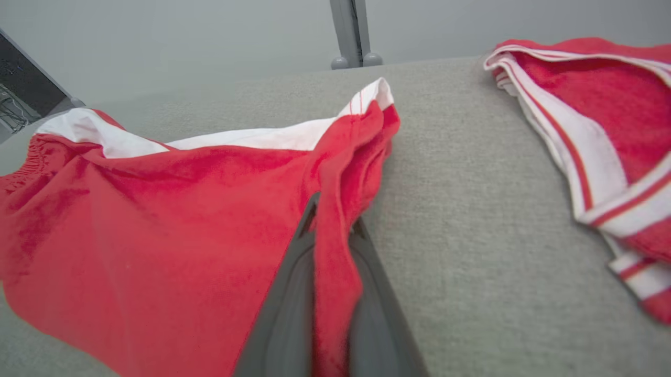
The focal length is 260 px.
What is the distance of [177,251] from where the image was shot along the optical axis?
0.458 ft

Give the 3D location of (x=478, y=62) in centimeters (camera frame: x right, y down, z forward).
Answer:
(13.6, -11.6, 23.8)

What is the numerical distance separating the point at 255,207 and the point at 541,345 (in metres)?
0.144

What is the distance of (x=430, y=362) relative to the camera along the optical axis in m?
0.097

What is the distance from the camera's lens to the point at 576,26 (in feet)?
1.340

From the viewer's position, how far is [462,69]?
23.3cm

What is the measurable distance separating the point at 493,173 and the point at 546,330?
0.266 ft

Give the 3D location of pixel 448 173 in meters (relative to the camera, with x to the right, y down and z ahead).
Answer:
(0.068, -0.007, 0.151)

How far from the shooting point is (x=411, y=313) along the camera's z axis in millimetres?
109

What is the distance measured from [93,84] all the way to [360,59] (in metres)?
0.866

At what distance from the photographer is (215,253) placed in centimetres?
13.5

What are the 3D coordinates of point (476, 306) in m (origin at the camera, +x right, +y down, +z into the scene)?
(0.060, 0.051, 0.106)

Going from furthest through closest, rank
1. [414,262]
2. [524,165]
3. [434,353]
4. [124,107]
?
[124,107]
[524,165]
[414,262]
[434,353]

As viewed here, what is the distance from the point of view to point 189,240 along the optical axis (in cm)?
14.4

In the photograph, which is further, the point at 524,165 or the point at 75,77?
the point at 75,77

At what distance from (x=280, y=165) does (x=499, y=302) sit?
0.133m

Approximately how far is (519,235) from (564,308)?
34mm

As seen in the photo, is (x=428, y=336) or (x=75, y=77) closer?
(x=428, y=336)

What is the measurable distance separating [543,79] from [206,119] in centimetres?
28.8

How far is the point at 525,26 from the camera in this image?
1.416ft

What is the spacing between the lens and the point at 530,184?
0.136 meters

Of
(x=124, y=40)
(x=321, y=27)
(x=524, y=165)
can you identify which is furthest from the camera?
(x=124, y=40)

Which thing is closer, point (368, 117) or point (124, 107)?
point (368, 117)
